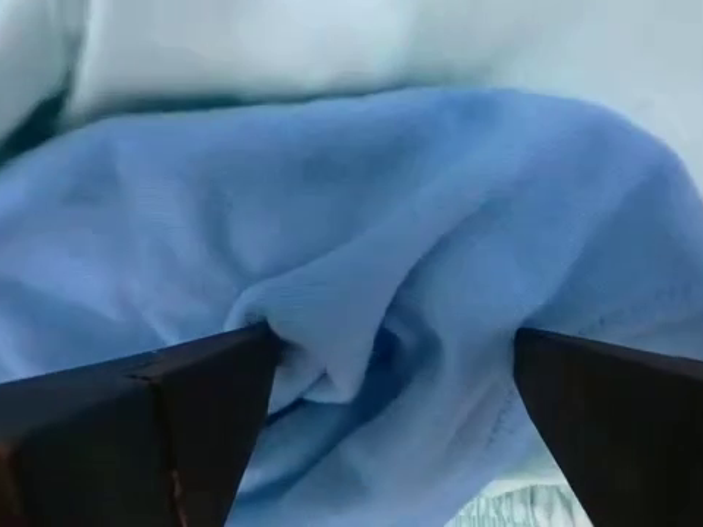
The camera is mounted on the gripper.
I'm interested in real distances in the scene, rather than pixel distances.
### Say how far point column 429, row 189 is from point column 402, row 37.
They're about 3.7 cm apart.

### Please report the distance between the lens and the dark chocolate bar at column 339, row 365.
There isn't a dark chocolate bar in this view.

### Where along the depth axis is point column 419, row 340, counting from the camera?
Roughly 10.5 cm.

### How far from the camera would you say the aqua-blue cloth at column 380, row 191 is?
That's 10.1 cm.

